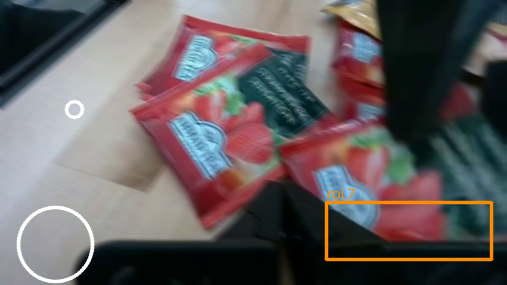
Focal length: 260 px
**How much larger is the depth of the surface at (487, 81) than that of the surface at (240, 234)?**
5.5 cm.

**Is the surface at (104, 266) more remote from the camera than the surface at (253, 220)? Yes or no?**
No.

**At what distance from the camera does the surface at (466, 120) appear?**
11.5 cm.

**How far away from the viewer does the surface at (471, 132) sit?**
11.4 cm.

